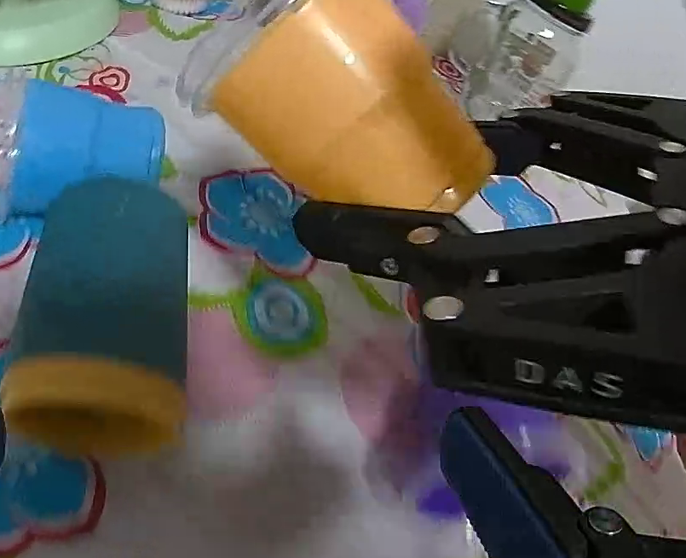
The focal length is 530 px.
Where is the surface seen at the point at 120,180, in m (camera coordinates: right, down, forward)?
(-0.093, -0.041, 0.203)

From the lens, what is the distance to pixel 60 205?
19.0 cm

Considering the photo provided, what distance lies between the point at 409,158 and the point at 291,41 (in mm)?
41

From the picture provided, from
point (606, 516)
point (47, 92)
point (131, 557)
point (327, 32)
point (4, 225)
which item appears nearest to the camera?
point (606, 516)

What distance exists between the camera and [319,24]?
11.6cm

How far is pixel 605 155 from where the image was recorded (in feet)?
0.480

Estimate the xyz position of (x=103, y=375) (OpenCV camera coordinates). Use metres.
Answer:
(-0.072, 0.031, 0.147)

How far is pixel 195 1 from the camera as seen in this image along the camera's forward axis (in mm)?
408

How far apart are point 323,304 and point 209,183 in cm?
9.8

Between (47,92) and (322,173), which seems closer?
(322,173)

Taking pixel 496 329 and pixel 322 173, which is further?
pixel 322 173

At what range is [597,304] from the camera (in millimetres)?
95

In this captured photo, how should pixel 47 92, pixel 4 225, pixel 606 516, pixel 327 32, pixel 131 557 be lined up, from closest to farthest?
1. pixel 606 516
2. pixel 327 32
3. pixel 131 557
4. pixel 47 92
5. pixel 4 225

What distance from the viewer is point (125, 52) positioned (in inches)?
13.65

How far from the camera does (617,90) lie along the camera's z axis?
60.8 cm

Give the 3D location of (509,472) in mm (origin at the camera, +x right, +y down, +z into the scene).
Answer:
(33, 36, 91)

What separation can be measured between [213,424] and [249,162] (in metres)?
0.170

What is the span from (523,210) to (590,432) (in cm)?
18.3

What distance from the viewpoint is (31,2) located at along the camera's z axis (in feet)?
1.031

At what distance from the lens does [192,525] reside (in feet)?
0.596

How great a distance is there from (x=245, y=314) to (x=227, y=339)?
0.017 m

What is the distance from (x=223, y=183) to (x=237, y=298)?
8.1 cm

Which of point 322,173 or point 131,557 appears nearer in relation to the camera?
point 322,173
